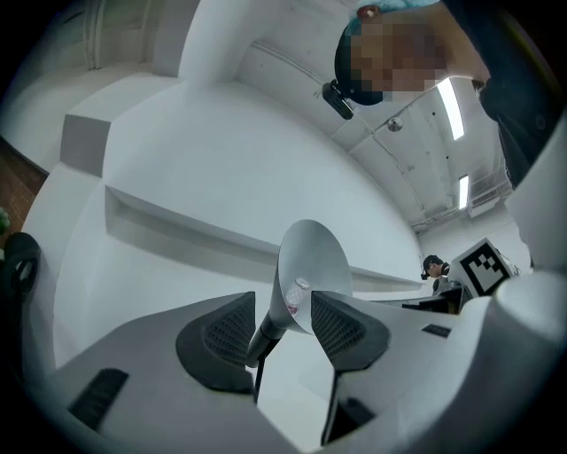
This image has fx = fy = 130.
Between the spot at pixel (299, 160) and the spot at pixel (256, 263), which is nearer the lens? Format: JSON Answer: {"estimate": "spot at pixel (256, 263)"}
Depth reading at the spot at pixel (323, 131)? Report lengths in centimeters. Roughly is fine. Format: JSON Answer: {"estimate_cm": 144}
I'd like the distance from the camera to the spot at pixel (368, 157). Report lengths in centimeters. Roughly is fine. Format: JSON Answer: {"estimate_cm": 160}
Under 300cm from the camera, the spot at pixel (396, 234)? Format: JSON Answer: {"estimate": true}
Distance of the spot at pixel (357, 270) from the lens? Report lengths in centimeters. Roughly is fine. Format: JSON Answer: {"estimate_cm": 91}
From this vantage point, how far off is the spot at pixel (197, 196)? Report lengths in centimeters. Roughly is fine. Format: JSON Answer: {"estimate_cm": 45}
